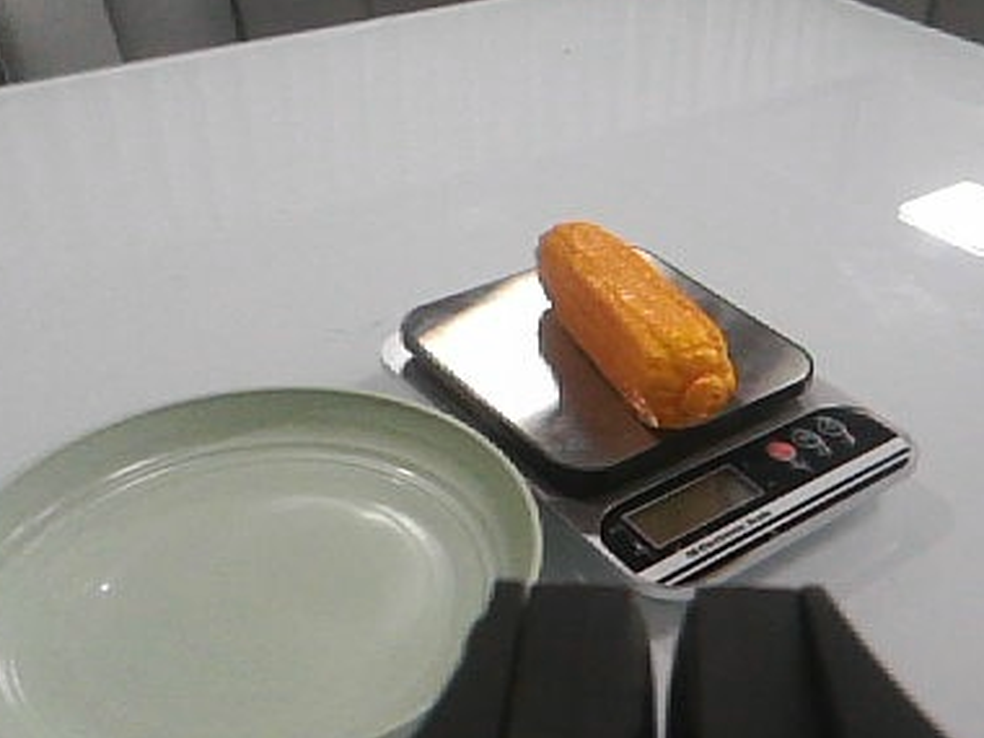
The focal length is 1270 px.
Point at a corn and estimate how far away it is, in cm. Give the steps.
Position in the image: (651, 340)
Endpoints: (591, 358), (675, 285)
Apparent size = √((675 − 591)² + (358 − 285)²) = 111 px
Real size ≈ 4.5 cm
Distance = focal length × real size ÷ apparent size = 1270 × 4.5 ÷ 111 = 51.5 cm
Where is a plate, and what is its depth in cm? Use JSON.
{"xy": [231, 589], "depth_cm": 45.2}
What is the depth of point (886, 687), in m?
0.091
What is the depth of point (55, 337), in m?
0.597
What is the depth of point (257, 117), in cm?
82.6
